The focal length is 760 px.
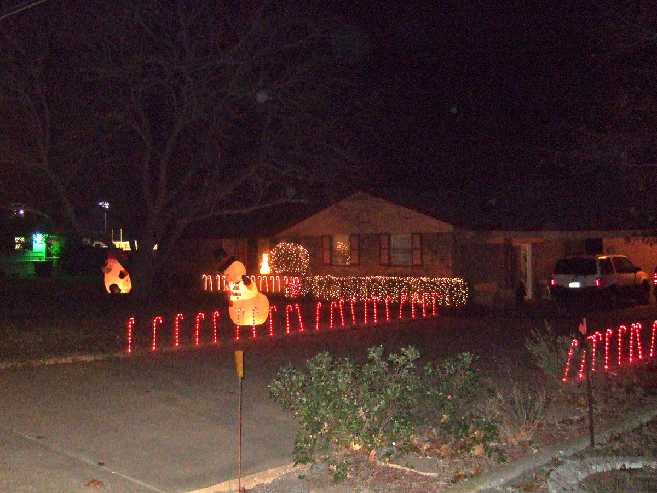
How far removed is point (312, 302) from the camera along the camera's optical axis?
86.8 feet

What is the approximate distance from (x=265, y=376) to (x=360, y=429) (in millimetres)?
5379

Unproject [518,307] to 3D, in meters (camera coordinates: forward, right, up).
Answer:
(23.98, 5.98, -1.90)

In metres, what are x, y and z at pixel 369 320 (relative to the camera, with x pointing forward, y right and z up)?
(20.11, 1.08, -1.96)

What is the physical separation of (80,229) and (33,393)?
9106mm

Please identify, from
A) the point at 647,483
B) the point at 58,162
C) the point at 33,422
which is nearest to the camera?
the point at 647,483

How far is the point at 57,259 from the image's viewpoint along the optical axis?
54031 mm

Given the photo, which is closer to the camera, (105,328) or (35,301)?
(105,328)

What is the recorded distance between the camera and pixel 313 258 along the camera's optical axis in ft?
94.9

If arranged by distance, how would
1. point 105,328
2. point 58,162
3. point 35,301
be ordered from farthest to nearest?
1. point 35,301
2. point 58,162
3. point 105,328

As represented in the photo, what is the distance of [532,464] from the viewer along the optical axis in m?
7.64

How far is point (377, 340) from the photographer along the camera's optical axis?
53.2 feet

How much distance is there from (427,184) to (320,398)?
37398 millimetres

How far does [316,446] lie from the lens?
7051mm

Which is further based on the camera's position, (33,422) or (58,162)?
(58,162)

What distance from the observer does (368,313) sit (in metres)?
22.5

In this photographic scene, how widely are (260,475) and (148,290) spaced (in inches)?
562

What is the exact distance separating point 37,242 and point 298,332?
37525 mm

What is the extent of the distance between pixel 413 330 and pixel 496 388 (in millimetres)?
8808

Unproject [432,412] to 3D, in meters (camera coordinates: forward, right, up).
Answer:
(7.82, 1.06, -1.70)

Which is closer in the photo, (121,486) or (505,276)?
(121,486)

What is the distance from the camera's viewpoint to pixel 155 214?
65.6ft

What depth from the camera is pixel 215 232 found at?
34.6 metres
